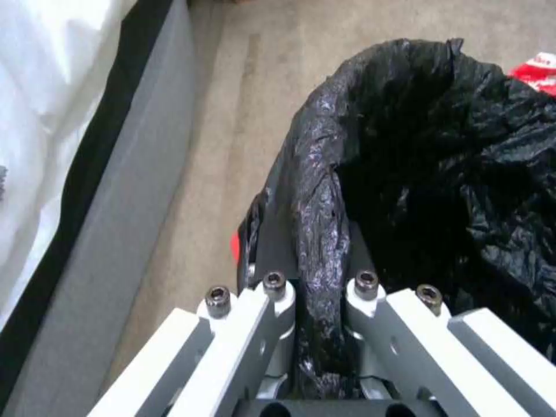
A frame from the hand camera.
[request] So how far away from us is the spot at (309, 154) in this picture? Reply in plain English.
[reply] The camera is 123 millimetres from the spot at (309, 154).
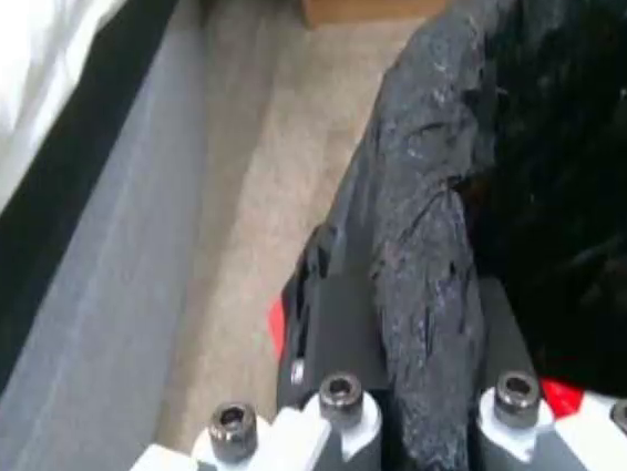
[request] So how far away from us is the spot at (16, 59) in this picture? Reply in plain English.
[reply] The camera is 375 millimetres from the spot at (16, 59).
